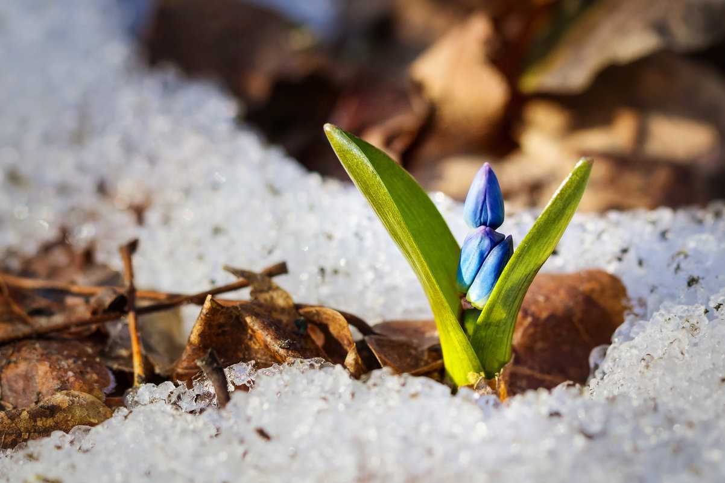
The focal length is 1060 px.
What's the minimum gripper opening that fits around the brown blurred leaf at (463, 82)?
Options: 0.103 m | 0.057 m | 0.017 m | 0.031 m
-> 0.031 m
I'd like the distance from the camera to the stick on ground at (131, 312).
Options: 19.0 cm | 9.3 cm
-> 19.0 cm
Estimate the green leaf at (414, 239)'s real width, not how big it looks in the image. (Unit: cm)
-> 0.8 cm
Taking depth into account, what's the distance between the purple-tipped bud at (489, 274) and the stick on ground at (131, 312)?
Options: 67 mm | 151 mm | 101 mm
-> 67 mm
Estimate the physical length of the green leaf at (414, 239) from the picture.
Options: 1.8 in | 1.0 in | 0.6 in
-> 1.8 in
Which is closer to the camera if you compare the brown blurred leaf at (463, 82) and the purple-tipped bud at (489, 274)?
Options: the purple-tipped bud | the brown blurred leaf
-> the purple-tipped bud
